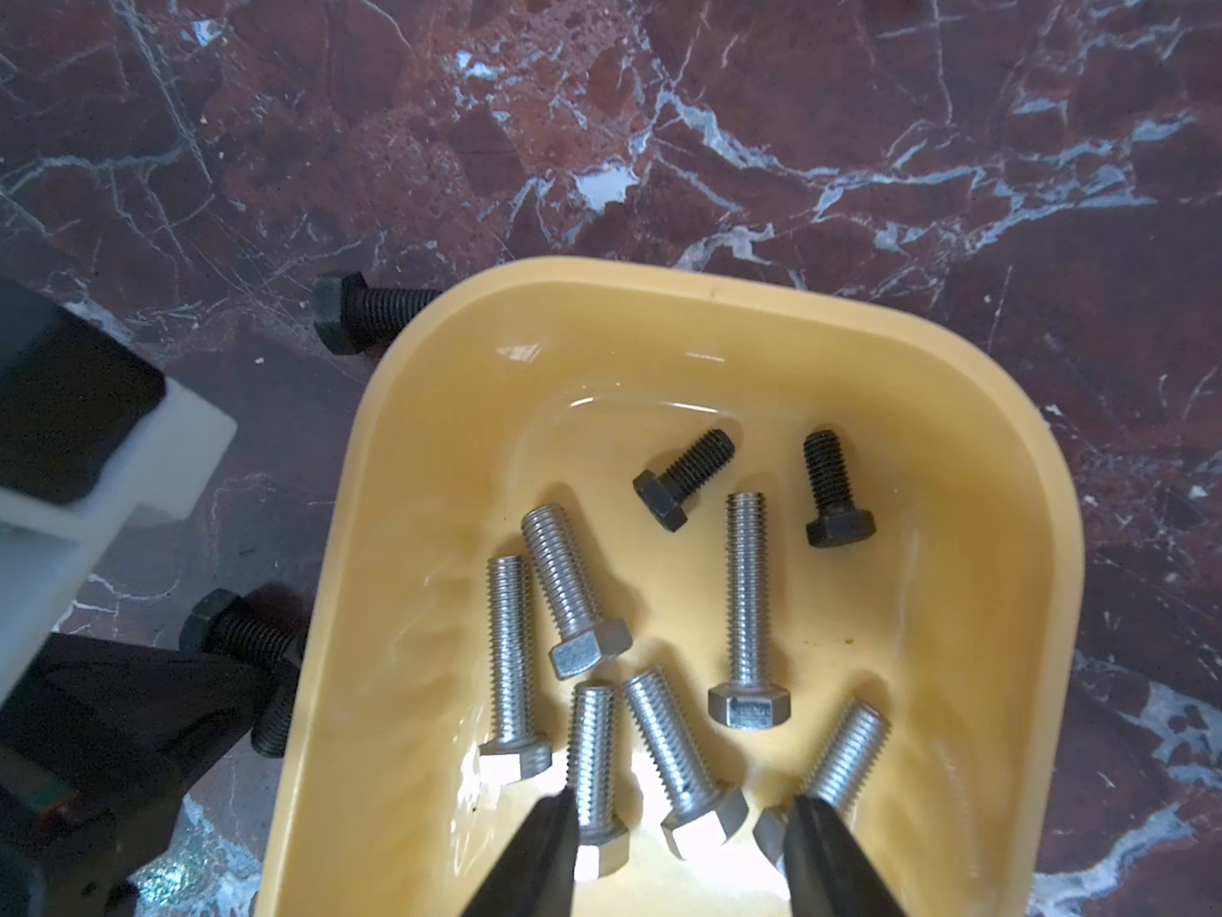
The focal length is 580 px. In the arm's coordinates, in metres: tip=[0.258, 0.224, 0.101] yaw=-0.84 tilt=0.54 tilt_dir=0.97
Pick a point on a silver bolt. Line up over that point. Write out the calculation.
Silver bolt: pixel (750, 704)
Where the gripper would land: (716, 687)
Offset right in the image: about 0.011 m
Offset up in the image: about -0.002 m
Image right, in the arm's axes = (cos(yaw), sin(yaw)) = (cos(-0.84), sin(-0.84)) = (0.667, -0.745)
Image up, in the arm's axes = (-sin(yaw), cos(yaw)) = (0.745, 0.667)
Move = offset right * image right + offset up * image up = 0.011 * (0.667, -0.745) + (-0.002) * (0.745, 0.667) = (0.006, -0.010) m
Goal = tip + move = (0.258, 0.224) + (0.006, -0.010) = (0.264, 0.214) m
Distance to move = sqrt(0.006^2 + (-0.010)^2) = 0.012 m
Lined up to begin with (within 0.02 m)? 0.012 < 0.02, so yes
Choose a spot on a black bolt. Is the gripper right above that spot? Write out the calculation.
Black bolt: pixel (665, 491)
Where the gripper would land: (716, 687)
Offset right in the image: about -0.015 m
Offset up in the image: about 0.055 m
Image right, in the arm's axes = (cos(yaw), sin(yaw)) = (cos(-0.84), sin(-0.84)) = (0.667, -0.745)
Image up, in the arm's axes = (-sin(yaw), cos(yaw)) = (0.745, 0.667)
Move = offset right * image right + offset up * image up = -0.015 * (0.667, -0.745) + 0.055 * (0.745, 0.667) = (0.031, 0.048) m
Goal = tip + move = (0.258, 0.224) + (0.031, 0.048) = (0.289, 0.272) m
Distance to move = sqrt(0.031^2 + 0.048^2) = 0.057 m
Lined up (within 0.02 m)? 0.057 >= 0.02, so no
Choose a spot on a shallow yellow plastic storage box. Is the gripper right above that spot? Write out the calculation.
Shallow yellow plastic storage box: pixel (563, 370)
Where the gripper would land: (716, 687)
Offset right in the image: about -0.047 m
Offset up in the image: about 0.091 m
Image right, in the arm's axes = (cos(yaw), sin(yaw)) = (cos(-0.84), sin(-0.84)) = (0.667, -0.745)
Image up, in the arm's axes = (-sin(yaw), cos(yaw)) = (0.745, 0.667)
Move = offset right * image right + offset up * image up = -0.047 * (0.667, -0.745) + 0.091 * (0.745, 0.667) = (0.036, 0.096) m
Goal = tip + move = (0.258, 0.224) + (0.036, 0.096) = (0.294, 0.320) m
Distance to move = sqrt(0.036^2 + 0.096^2) = 0.103 m
Lined up (within 0.02 m)? 0.103 >= 0.02, so no
